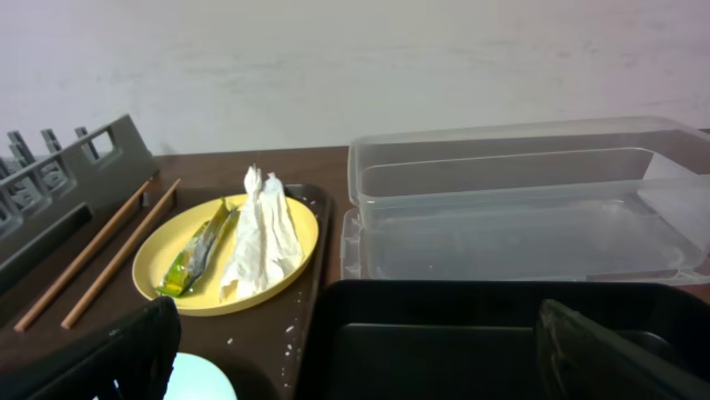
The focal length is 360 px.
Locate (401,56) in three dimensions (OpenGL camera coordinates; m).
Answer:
(0.073, 0.210, -0.530)

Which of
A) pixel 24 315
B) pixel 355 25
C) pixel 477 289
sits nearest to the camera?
pixel 477 289

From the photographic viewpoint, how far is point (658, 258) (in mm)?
319

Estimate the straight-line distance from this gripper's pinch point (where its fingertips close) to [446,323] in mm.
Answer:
206

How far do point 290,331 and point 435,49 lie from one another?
0.434 metres

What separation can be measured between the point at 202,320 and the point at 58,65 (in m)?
0.531

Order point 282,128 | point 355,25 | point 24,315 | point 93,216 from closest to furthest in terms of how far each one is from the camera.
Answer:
1. point 24,315
2. point 93,216
3. point 355,25
4. point 282,128

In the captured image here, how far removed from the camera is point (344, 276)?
337 millimetres

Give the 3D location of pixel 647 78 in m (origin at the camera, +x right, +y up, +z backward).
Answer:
(0.430, 0.175, -0.519)

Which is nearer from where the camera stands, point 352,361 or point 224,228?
point 352,361

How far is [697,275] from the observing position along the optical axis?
0.301 metres

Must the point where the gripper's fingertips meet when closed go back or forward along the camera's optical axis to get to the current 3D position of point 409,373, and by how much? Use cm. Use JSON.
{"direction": "forward", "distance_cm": 15.3}

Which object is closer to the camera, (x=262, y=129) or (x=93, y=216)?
(x=93, y=216)

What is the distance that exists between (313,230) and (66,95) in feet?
1.709

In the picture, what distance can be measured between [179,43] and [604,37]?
0.615 metres

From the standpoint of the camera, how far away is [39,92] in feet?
1.933

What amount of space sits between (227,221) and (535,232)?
0.315 metres

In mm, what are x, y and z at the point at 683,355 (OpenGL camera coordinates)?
(222, -104, -239)

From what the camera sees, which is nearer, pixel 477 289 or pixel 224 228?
pixel 477 289

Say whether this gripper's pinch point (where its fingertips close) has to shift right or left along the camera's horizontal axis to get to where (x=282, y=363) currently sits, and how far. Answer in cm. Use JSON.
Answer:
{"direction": "left", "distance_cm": 5.1}

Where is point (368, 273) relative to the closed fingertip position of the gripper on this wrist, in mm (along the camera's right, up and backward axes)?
(16, -35, -239)

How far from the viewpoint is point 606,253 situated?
327 mm

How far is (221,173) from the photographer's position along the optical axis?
0.554 meters

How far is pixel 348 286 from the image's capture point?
26.7 centimetres

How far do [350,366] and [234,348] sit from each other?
3.67 inches

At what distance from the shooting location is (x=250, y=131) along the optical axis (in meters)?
0.603

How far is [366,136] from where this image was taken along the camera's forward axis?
1.950 feet
